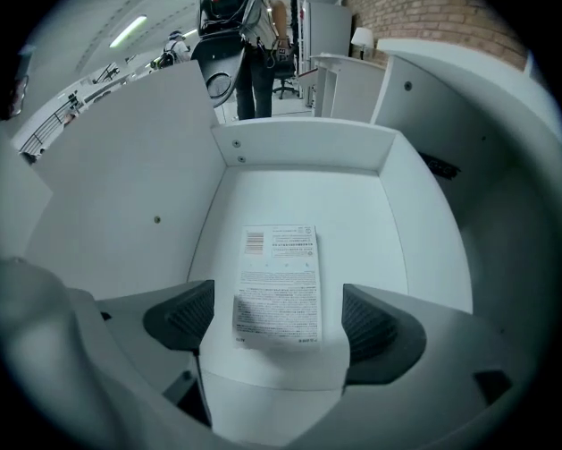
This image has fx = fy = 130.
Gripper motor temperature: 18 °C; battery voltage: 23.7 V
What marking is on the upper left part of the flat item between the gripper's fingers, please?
A striped, barcode-like block
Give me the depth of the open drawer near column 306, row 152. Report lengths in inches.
The camera is 7.6 in from the open drawer near column 306, row 152.
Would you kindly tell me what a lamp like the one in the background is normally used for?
It is normally used to light up a room or a work area.
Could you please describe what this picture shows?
A wide-angle view from above a gripper shows a flat packet with printed text lying in an open white drawer, with a room and a brick wall in the background.
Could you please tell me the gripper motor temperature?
The gripper motor temperature is 18 °C.
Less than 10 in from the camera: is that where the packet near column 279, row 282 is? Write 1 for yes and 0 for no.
1
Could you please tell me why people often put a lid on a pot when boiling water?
A lid keeps the heat in, so the water boils faster.
